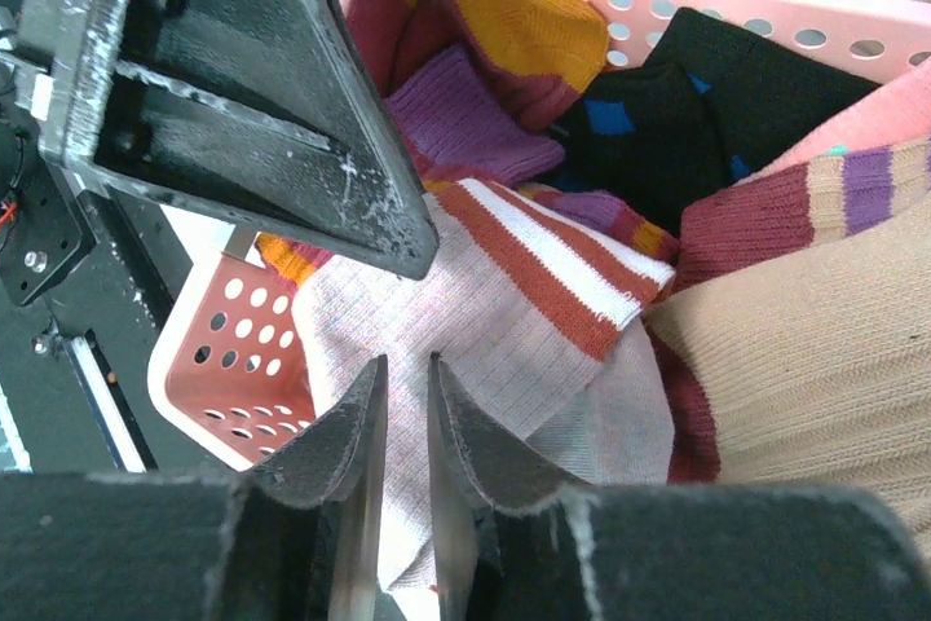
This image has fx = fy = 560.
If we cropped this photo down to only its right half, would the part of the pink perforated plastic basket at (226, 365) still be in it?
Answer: no
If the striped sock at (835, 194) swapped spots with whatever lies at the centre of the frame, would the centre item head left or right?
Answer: right
